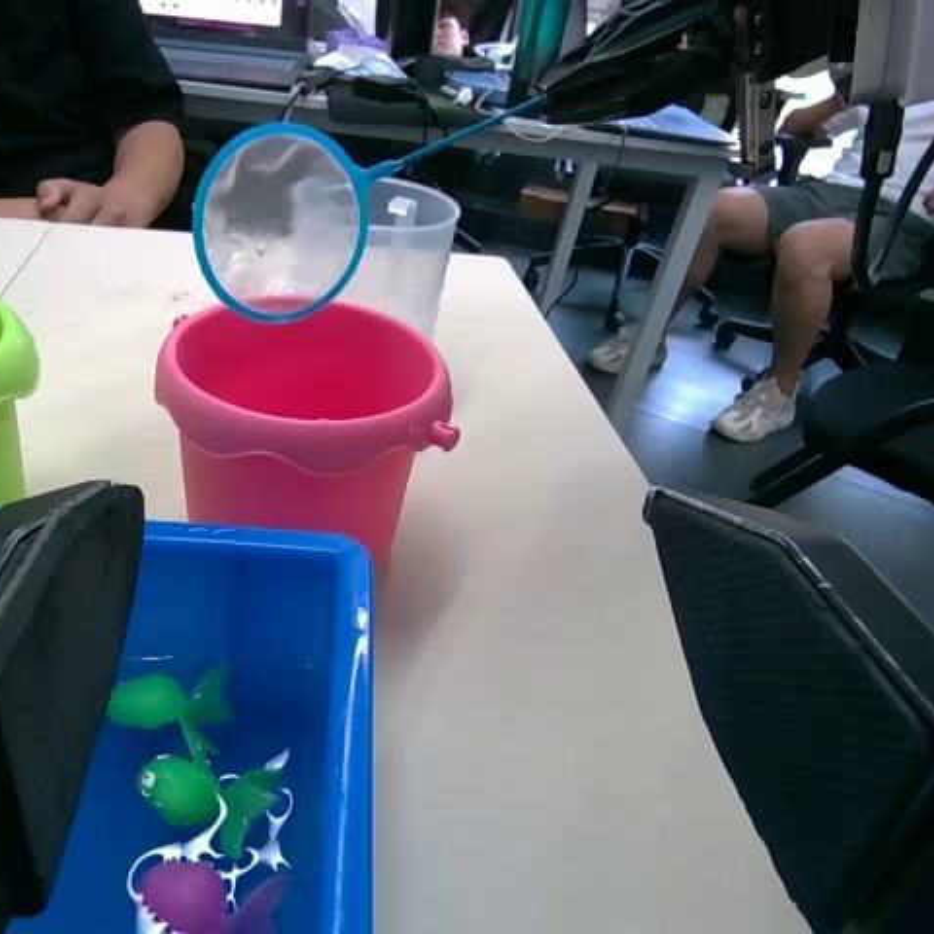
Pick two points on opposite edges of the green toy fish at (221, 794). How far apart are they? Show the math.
True span ≈ 3.1 cm
Endpoints: (157, 759), (259, 816)
Span in pixels = √((259 - 157)² + (816 - 759)²) = 117 px
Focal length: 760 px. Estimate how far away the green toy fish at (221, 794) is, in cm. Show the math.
Distance from the camera = focal length · true span / span in pixels = 760 · 3.1 / 117 = 20.1 cm
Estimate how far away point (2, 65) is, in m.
0.878
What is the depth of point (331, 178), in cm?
27.4
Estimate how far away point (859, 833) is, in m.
0.061
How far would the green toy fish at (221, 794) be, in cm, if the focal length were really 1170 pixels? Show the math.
Distance from the camera = focal length · true span / span in pixels = 1170 · 3.1 / 117 = 31.0 cm
